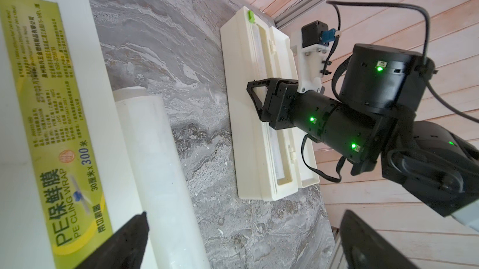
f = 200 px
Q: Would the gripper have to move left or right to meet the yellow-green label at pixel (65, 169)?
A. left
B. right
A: A
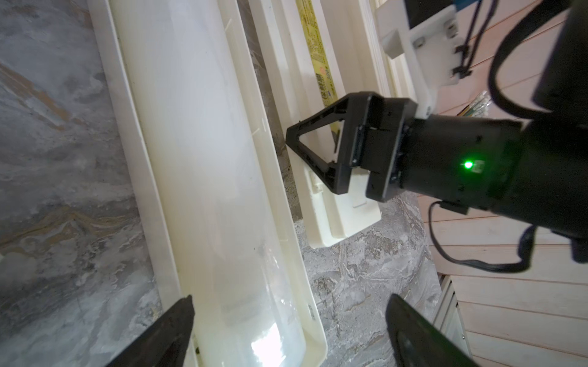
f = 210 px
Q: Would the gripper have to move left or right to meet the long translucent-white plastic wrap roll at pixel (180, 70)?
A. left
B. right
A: A
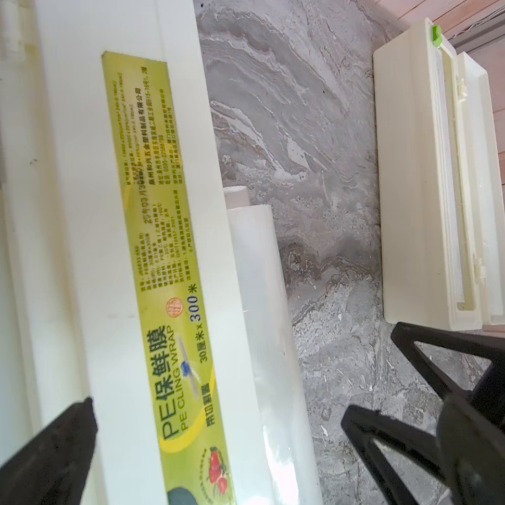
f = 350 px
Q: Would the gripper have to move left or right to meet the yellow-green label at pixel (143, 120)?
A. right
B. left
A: B
